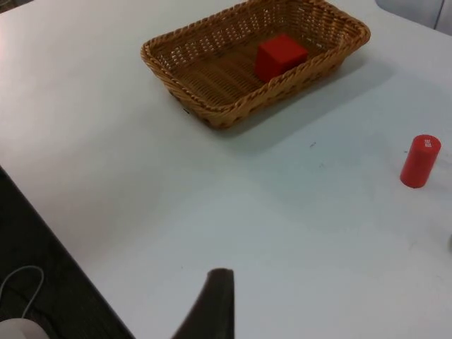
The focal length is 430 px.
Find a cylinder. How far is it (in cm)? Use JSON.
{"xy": [420, 160], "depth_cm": 47.0}
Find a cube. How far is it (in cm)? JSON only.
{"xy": [280, 56], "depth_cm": 57.5}
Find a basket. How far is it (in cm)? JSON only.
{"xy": [212, 112], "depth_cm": 52.2}
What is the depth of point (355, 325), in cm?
39.6
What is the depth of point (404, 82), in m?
0.632
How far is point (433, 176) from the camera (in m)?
0.511
